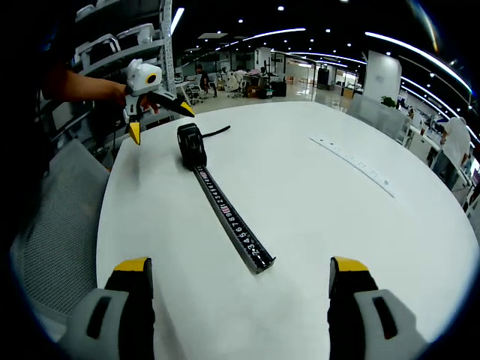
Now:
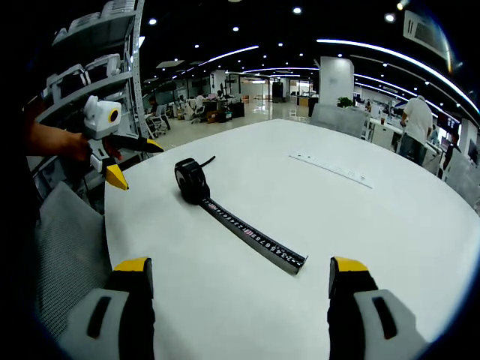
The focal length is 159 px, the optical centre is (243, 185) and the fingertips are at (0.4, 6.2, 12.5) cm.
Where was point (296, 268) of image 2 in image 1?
[258, 268]
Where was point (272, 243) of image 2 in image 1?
[244, 228]
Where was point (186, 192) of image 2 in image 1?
[184, 156]
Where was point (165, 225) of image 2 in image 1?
[155, 185]
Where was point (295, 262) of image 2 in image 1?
[260, 259]
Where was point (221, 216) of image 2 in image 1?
[207, 186]
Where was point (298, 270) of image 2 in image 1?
[260, 270]
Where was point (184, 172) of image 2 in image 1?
[182, 135]
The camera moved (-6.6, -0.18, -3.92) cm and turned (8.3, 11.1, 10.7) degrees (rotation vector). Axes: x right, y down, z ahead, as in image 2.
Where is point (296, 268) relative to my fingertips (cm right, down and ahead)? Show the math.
In image 1: (258, 268)
Lens distortion: too large to triangulate
Depth by eye ≈ 18.5 cm
Right of the camera ≈ 7.2 cm
Down from the camera ≈ 11.2 cm
From the fingertips = (right, down, depth) - fingertips = (7.2, 11.2, 18.5) - (0.4, 6.2, 12.5) = (6.8, 5.0, 6.0) cm
Between the fingers? no
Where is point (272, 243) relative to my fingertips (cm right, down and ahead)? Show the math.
In image 1: (244, 228)
Lens distortion: small
Without the rotation = (244, 228) rotated by (-8.3, -11.1, -10.7) degrees = (223, 257)
Parallax in x = 223 - 272 = -49 px
Pixels from centre = 223 - 243 = -20 px
Depth = (focal length * move right - pixels from centre * move ahead) / parallax = (159 * (-6.6) - (-20) * (-3.92)) / (-49) = (-1049.4 - 78.4) / (-49) = -1127.8 / (-49) = 23.0 cm
Right of the camera ≈ 4.6 cm
Down from the camera ≈ 8.9 cm
From the fingertips = (right, down, depth) - fingertips = (4.6, 8.9, 23.0) - (0.4, 6.2, 12.5) = (4.2, 2.7, 10.5) cm
Between the fingers? no
